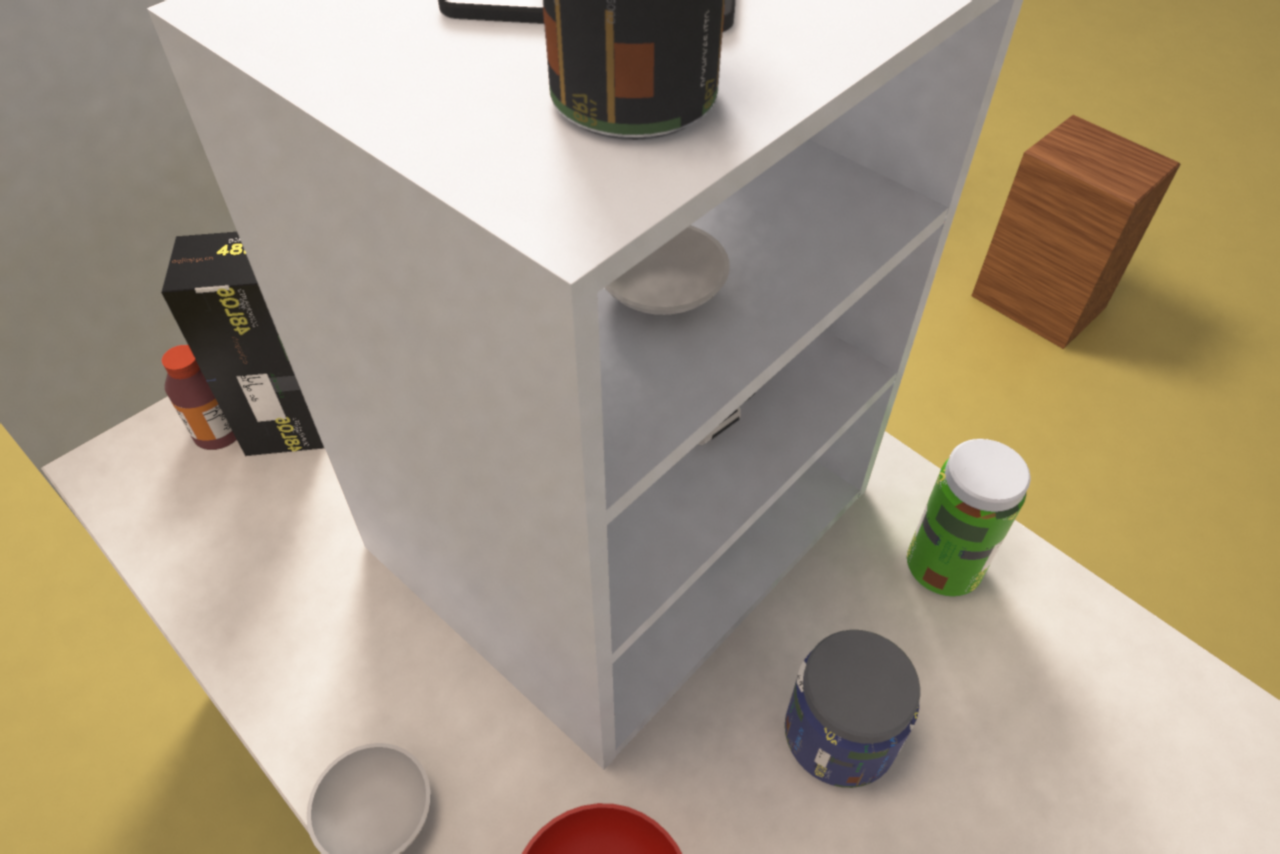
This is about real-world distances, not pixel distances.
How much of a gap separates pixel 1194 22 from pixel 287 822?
360.6 centimetres

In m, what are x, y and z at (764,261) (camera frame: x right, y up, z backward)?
(0.077, 0.103, -0.596)

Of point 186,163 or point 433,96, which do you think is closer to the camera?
point 433,96

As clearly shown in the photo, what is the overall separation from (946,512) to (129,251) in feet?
3.14

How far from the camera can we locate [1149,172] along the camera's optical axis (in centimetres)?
202.4

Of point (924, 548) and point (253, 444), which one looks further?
point (253, 444)

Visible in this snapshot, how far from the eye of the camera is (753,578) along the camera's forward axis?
819 mm

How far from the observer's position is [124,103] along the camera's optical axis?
3.371 ft

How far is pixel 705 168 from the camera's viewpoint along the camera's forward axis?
1.287 feet

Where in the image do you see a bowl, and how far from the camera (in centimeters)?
(675, 275), 58.2 centimeters

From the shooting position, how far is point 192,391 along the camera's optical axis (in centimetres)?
86.2

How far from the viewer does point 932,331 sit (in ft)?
7.63

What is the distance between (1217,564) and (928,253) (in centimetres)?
162.1

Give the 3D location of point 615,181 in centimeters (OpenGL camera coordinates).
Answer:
(-1.0, 9.9, -38.7)

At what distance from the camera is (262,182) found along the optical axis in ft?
1.65

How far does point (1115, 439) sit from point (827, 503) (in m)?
1.53

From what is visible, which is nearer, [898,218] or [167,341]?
[898,218]

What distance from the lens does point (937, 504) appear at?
0.76 m
